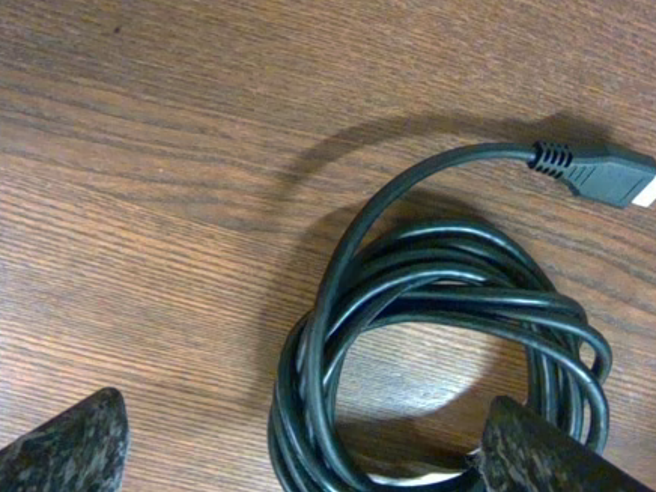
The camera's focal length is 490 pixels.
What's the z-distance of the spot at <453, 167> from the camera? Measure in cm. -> 18.2 centimeters.
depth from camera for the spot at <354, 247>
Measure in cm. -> 14.9 centimeters.
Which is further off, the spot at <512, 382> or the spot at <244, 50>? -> The spot at <512, 382>.
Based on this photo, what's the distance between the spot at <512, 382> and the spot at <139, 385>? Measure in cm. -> 14.3 centimeters.
